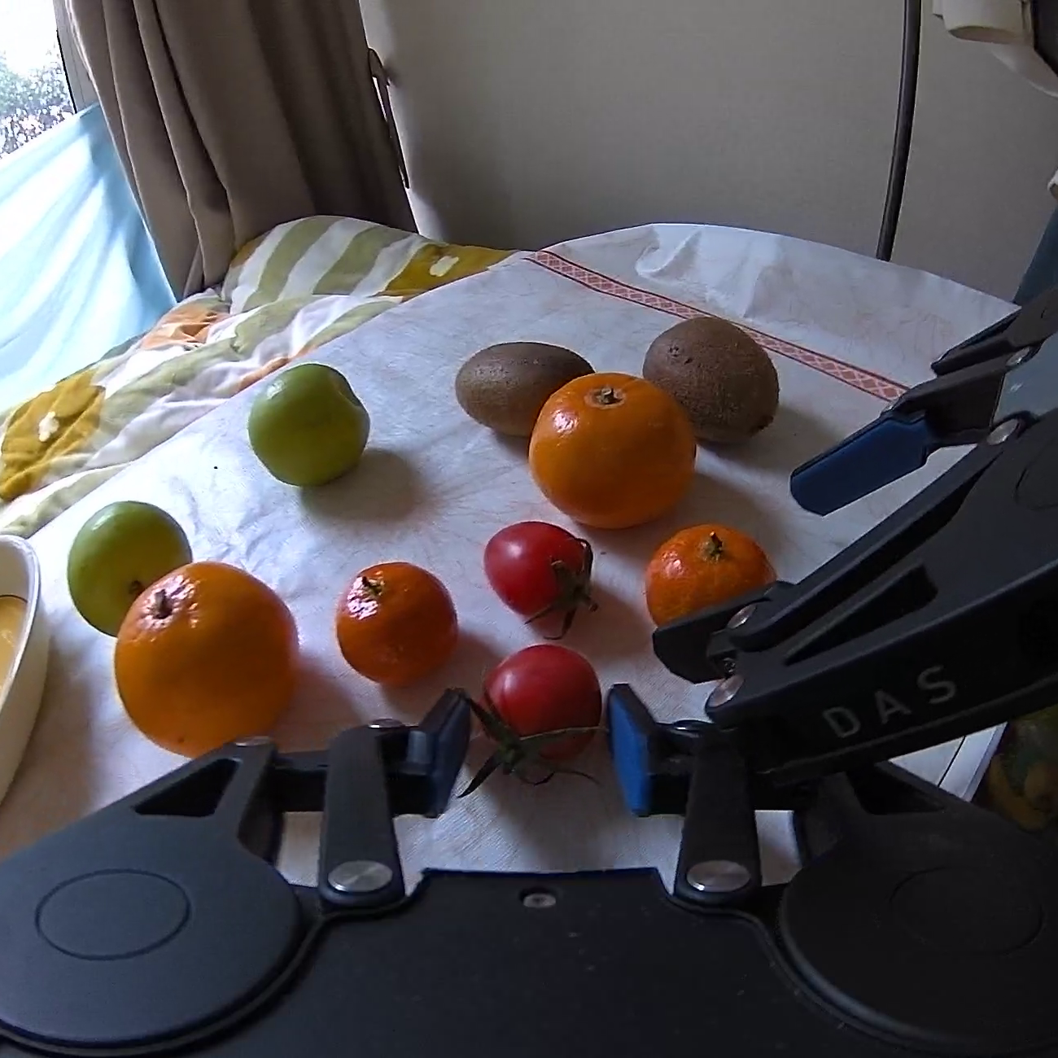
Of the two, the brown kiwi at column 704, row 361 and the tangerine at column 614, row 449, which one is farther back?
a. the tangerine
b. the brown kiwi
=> b
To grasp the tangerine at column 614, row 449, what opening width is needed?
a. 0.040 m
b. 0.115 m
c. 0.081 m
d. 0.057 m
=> d
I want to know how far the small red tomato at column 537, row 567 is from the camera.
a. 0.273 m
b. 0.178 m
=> b
